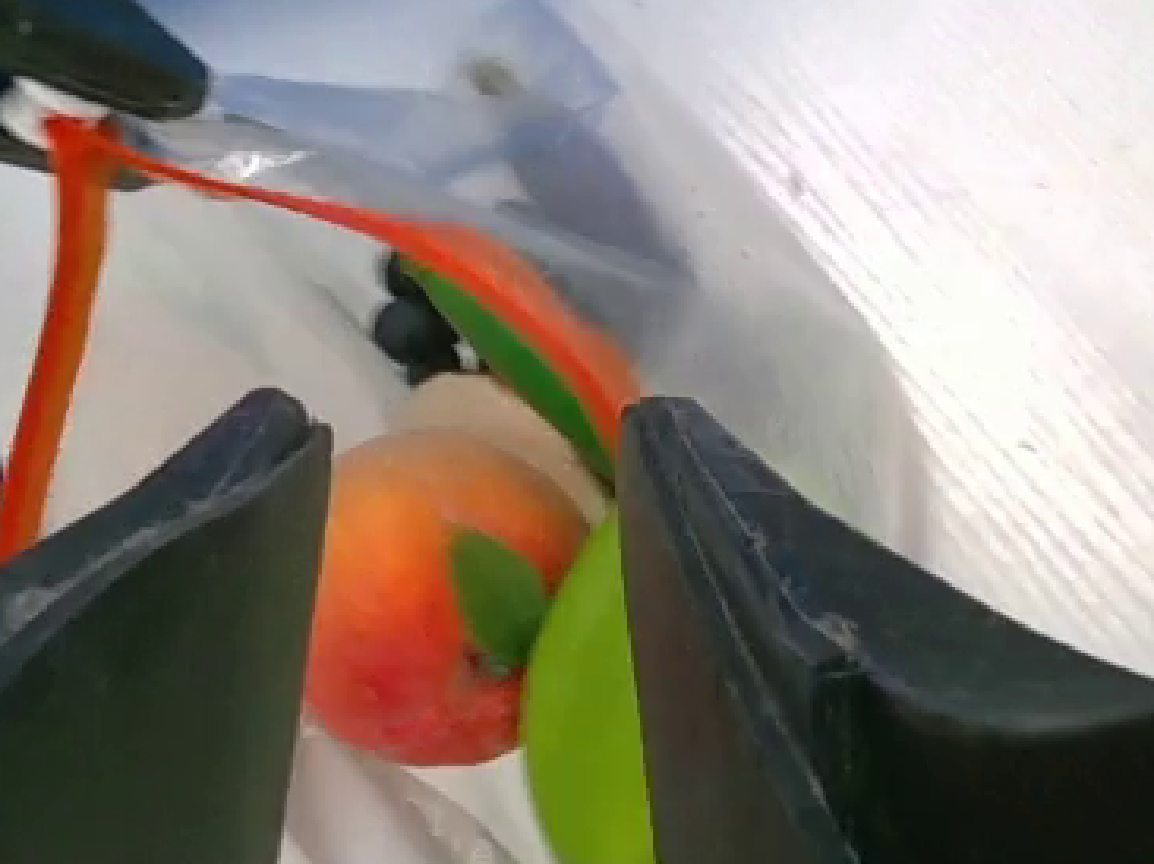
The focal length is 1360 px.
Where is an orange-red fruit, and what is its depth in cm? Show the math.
Pixel: (414, 701)
Opposite edges: (376, 751), (480, 440)
Size in pixels = √((480 − 376)² + (751 − 440)²) = 328 px
Physical size ≈ 7.0 cm
Distance = focal length × physical size ÷ size in pixels = 1360 × 7.0 ÷ 328 = 29.0 cm
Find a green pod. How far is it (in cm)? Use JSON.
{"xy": [581, 701], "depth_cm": 27.3}
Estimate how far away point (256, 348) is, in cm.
50.2
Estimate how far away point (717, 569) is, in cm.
10.4
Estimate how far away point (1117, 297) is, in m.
0.400
